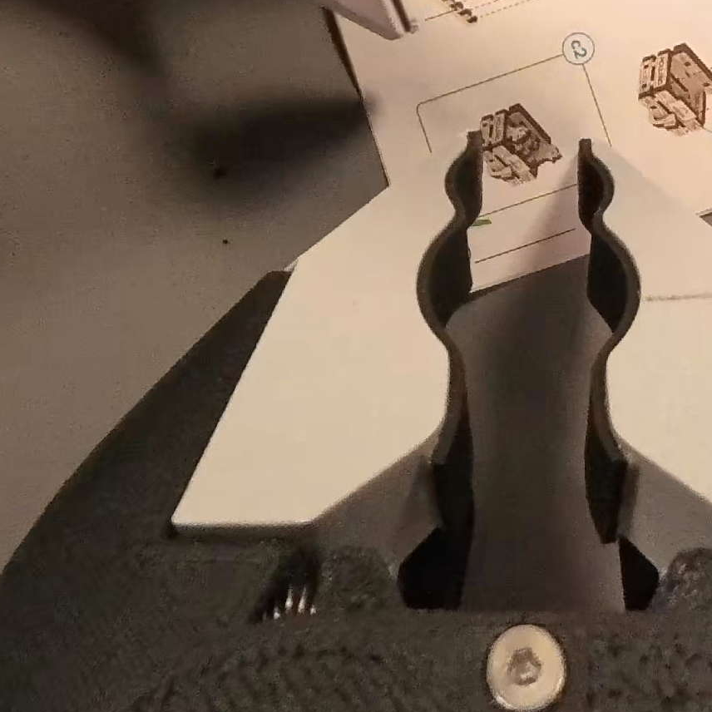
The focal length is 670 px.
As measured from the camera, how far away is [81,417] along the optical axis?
0.16 metres

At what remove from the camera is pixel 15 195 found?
0.17 metres

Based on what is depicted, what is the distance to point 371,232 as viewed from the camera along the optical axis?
0.343 feet

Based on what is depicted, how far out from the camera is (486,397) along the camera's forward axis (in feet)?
0.49

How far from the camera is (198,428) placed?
0.08 m

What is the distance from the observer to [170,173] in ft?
0.52

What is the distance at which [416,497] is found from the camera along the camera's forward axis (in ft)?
0.25

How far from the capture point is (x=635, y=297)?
8.5 centimetres

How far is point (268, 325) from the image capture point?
9.4cm
